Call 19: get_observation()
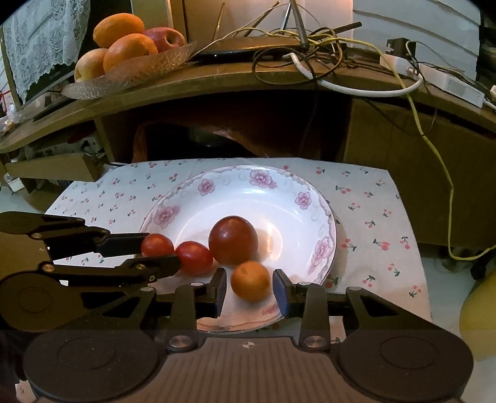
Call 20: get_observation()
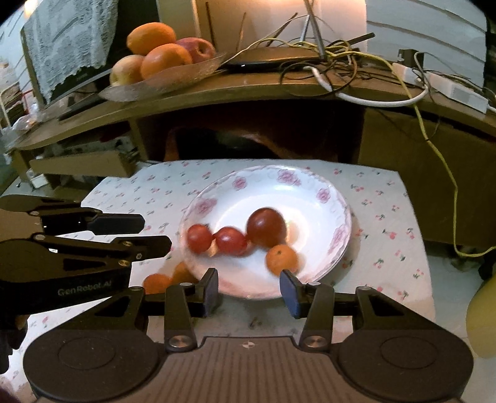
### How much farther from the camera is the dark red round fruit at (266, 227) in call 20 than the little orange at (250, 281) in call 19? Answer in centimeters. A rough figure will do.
6 cm

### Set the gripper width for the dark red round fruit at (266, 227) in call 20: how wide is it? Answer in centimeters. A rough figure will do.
4 cm

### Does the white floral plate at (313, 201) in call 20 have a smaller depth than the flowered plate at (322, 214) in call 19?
no

